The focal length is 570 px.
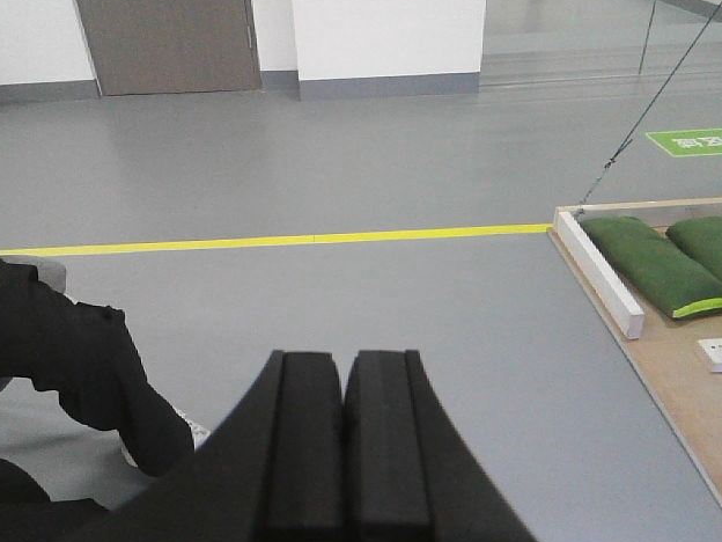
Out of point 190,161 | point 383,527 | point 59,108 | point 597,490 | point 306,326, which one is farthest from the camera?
point 59,108

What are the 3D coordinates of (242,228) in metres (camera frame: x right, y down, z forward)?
(-0.411, -0.146, 1.965)

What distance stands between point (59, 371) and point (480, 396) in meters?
0.87

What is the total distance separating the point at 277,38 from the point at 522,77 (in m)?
1.38

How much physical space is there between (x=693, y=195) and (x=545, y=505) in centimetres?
145.5

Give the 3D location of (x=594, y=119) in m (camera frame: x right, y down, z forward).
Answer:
(1.063, -0.691, 2.630)

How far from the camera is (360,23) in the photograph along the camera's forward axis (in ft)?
9.34

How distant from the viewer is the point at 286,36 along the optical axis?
10.153 ft

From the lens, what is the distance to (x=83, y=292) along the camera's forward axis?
1.70 m

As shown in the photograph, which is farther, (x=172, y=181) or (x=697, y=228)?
(x=172, y=181)

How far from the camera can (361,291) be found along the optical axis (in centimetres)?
164.1

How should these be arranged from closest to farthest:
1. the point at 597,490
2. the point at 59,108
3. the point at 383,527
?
the point at 383,527 → the point at 597,490 → the point at 59,108

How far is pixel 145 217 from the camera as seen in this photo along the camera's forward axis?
2.07 m

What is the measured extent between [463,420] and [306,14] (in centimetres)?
229.4

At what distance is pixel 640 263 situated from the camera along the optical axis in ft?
5.07

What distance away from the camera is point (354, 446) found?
0.318ft

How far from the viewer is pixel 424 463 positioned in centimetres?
9.3

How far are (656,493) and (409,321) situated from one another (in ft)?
2.16

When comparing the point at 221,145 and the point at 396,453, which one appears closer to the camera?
the point at 396,453

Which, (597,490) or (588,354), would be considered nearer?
(597,490)

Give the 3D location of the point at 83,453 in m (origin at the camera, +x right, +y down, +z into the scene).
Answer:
(-0.582, 0.382, 1.216)

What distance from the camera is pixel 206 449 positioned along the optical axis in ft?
0.31

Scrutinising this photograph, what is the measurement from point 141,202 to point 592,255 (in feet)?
5.25
